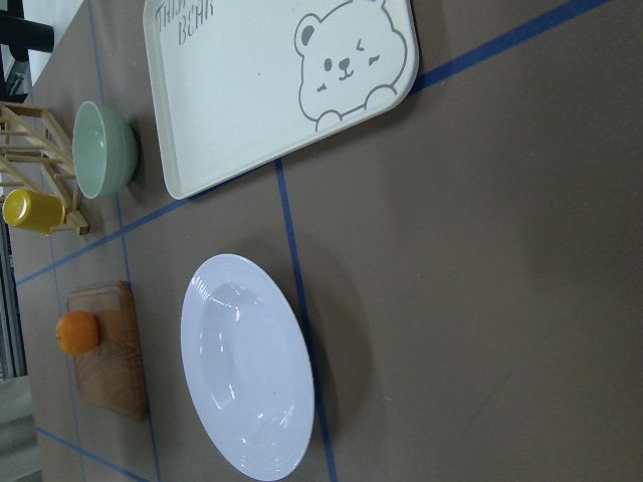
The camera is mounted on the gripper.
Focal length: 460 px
Operator: So which is further, the spot at (413, 29) or the spot at (254, 200)?
Robot: spot at (254, 200)
Operator: How far apart, point to point, are the spot at (413, 29) and the spot at (341, 171)? [centimeters] Number only.
Robot: 11.9
Operator: What depth does the camera see the spot at (559, 240) at? [centimeters] Number only.
Robot: 26.9
Operator: How far is the spot at (563, 67) from me, looking through this camera? [centimeters] Number only.
Robot: 26.1
Operator: I need to know which is nearer the camera, the spot at (557, 284) or the spot at (103, 243).
Robot: spot at (557, 284)
